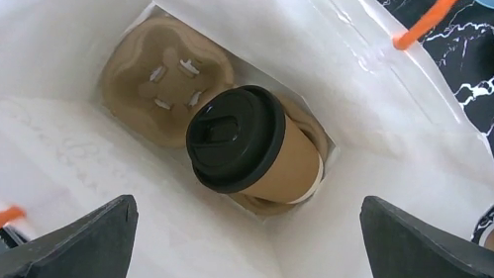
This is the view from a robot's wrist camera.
Operator: Which way must you shift to be aligned with the brown pulp cup carrier at (163, 72): left or right? Tell me briefly.
Robot: From what I can see, left.
Operator: Which way must you shift to be aligned with the bag at (55, 33): left or right? Tell me briefly.
Robot: From what I can see, left.
Operator: gripper pushed 52 cm where it points... still short of the brown pulp cup carrier at (163, 72)? Yes or no?
Robot: No.
